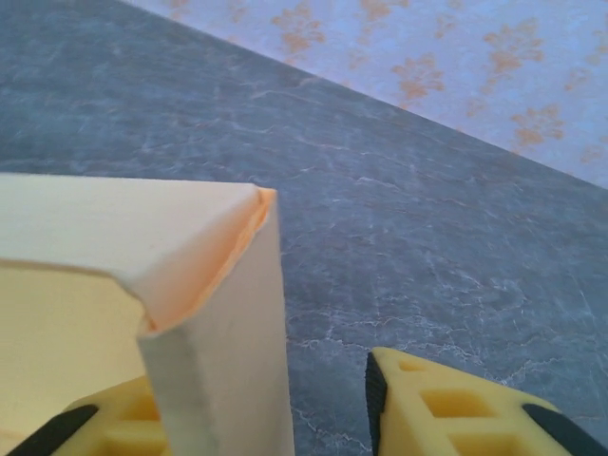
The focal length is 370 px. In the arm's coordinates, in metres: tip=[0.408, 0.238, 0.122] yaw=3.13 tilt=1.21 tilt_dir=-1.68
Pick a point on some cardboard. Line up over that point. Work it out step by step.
Cardboard: pixel (125, 271)
Going straight down, the gripper lands at: (253, 454)
Error right in the image ~ -0.036 m
Error up in the image ~ -0.009 m (measured parallel to the ground, though from here the point appears above the landing spot)
Image right, in the arm's axes = (cos(yaw), sin(yaw)) = (cos(3.13), sin(3.13)) = (-1.000, 0.012)
Image up, in the arm's axes = (-sin(yaw), cos(yaw)) = (-0.012, -1.000)
Move = error right * image right + error up * image up = -0.036 * (-1.000, 0.012) + (-0.009) * (-0.012, -1.000) = (0.036, 0.009) m
New position = tip + move = (0.408, 0.238) + (0.036, 0.009) = (0.444, 0.247) m
Distance to move = sqrt(0.036**2 + 0.009**2) = 0.037 m
Lined up before moving (within 0.02 m)? 0.037 >= 0.02, so no
